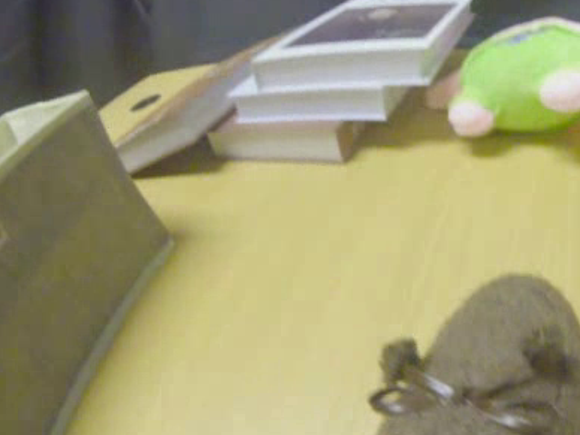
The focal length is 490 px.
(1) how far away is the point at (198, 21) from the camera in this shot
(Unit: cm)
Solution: The depth is 107.3 cm.
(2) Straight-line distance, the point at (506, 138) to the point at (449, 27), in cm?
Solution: They're about 15.5 cm apart.
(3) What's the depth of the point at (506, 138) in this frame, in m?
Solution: It's 0.429 m away.
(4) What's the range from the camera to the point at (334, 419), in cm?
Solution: Depth: 27.3 cm.
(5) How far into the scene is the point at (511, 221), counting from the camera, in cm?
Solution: It's about 34.3 cm away.
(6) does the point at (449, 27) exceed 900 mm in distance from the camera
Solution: no
